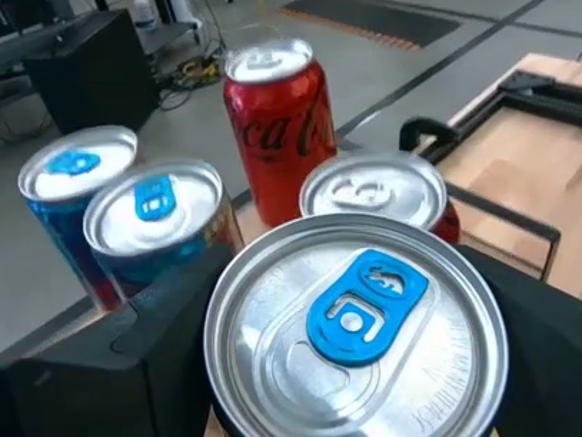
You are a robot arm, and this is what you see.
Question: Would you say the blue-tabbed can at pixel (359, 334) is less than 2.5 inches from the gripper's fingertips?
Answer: Yes.

